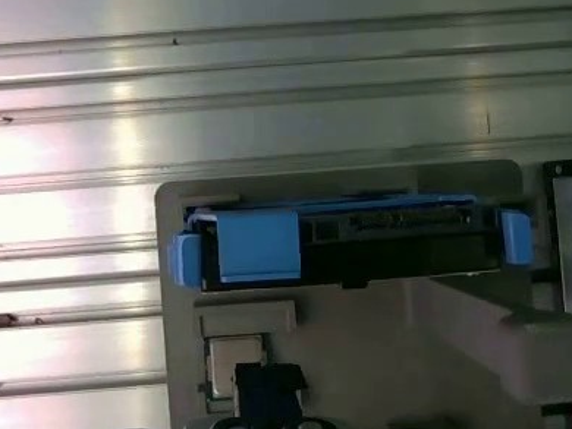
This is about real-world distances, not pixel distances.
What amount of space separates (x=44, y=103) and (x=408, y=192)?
22.1 centimetres

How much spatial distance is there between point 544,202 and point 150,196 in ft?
0.781

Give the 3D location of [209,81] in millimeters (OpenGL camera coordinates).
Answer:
(-46, 80, -342)

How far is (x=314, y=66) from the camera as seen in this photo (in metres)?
0.349

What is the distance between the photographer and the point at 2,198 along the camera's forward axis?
1.078ft

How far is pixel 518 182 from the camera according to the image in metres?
0.360

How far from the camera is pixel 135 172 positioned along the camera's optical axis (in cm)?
33.9

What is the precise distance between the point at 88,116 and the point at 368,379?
226 millimetres

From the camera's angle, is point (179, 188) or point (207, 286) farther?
point (179, 188)

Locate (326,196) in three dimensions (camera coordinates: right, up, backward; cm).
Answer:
(2.3, 1.1, -34.4)

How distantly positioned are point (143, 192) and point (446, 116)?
0.618ft

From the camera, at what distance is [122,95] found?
1.101ft

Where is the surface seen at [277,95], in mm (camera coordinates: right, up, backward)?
(-5, 72, -349)

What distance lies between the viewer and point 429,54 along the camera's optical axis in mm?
360

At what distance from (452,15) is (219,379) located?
0.257m

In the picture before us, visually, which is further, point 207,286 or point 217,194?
point 217,194

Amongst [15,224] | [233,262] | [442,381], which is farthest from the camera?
[442,381]

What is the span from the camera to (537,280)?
37.1cm

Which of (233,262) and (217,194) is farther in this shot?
(217,194)

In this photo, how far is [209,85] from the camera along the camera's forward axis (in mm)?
342

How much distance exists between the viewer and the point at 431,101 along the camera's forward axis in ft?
1.176

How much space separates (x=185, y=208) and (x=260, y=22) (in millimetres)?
122

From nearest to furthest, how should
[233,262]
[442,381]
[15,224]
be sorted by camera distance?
1. [233,262]
2. [15,224]
3. [442,381]
